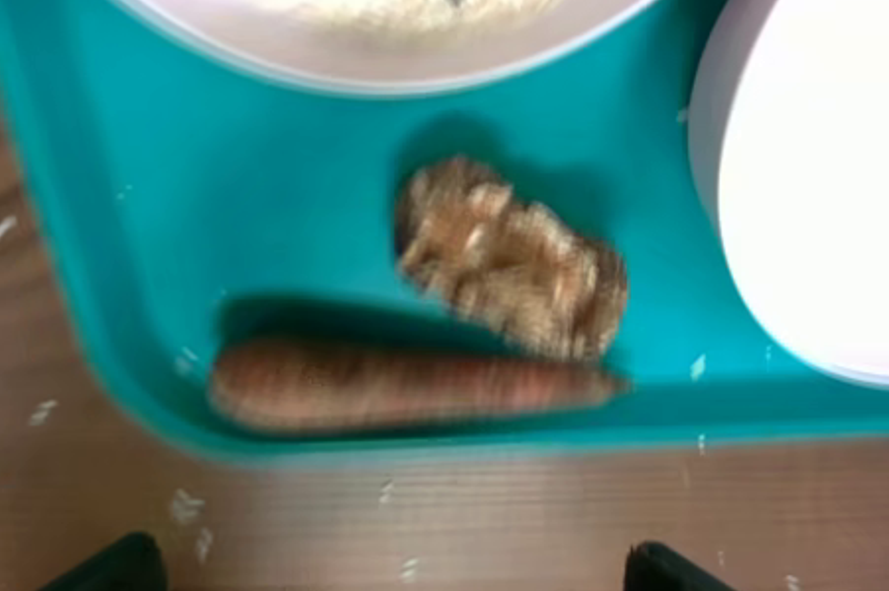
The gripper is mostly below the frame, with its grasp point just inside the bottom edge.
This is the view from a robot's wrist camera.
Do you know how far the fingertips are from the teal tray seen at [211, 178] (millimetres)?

127 millimetres

